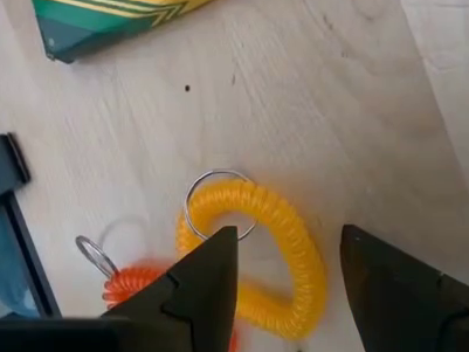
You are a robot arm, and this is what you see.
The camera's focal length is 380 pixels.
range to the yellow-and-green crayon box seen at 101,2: 0.12 metres
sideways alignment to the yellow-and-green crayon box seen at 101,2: 0.06 metres left
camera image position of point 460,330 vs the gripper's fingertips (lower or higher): lower
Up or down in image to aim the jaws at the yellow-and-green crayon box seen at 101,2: up
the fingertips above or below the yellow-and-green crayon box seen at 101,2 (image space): below
